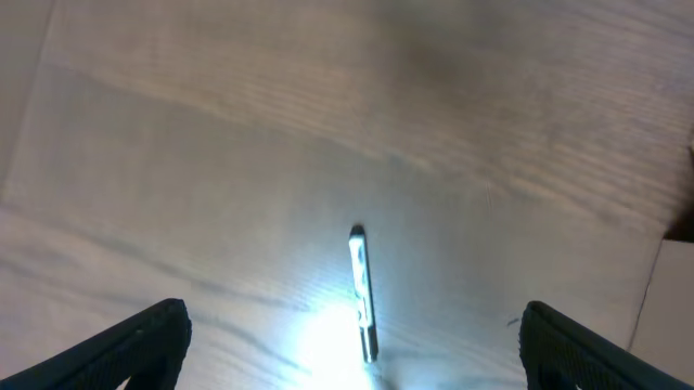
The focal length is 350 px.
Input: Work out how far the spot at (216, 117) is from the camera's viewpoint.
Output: 410mm
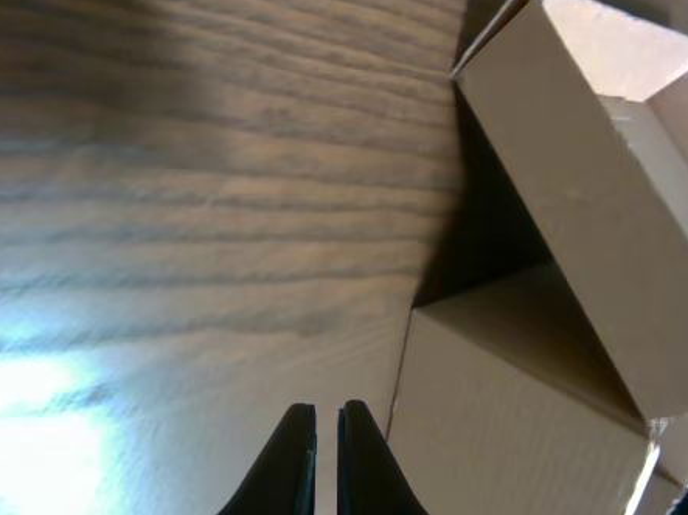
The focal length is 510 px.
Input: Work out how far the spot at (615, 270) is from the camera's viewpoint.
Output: 158mm
